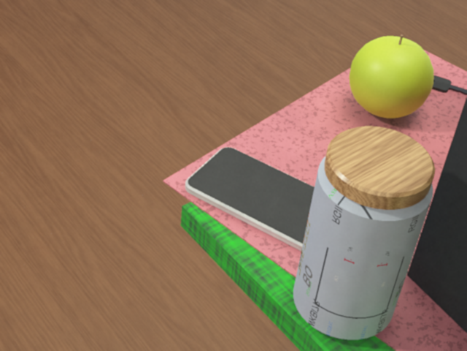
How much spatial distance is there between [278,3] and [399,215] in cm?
197.2

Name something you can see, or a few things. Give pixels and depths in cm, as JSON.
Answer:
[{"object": "key", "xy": [446, 85], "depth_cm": 89.4}, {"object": "phone", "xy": [255, 194], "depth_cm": 72.8}]

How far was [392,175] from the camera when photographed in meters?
0.542

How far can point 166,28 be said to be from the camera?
2275 mm

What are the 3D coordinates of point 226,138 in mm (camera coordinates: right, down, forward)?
(-16, -86, 1935)

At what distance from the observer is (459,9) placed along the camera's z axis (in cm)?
250.7

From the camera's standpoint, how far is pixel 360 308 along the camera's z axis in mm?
595

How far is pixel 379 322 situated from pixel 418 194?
0.126 meters

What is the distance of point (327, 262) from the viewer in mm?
580

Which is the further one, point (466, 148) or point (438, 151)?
point (438, 151)

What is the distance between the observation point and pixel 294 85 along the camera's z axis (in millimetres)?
2123

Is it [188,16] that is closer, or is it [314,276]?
[314,276]

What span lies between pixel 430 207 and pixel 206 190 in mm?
199

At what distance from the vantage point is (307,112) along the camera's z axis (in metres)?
0.841

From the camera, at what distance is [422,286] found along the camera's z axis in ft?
2.198

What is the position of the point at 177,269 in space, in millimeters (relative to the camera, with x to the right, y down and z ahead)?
(-109, 183, 1613)

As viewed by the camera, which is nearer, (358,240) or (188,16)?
(358,240)

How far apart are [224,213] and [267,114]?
131.7 cm
